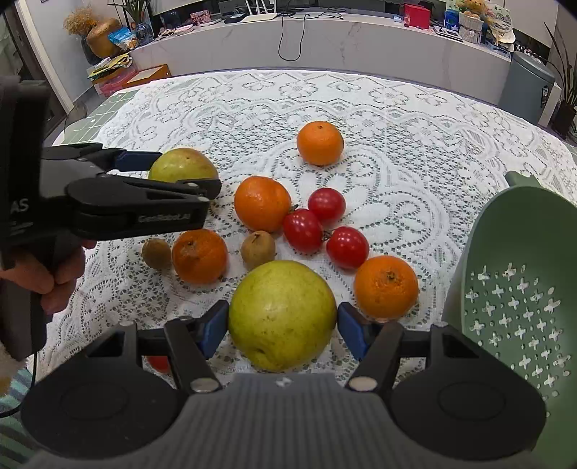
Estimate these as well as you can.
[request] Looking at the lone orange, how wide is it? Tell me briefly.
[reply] The physical width of the lone orange comes out to 46 millimeters.
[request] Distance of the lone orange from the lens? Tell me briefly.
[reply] The lone orange sits 238 millimeters from the camera.
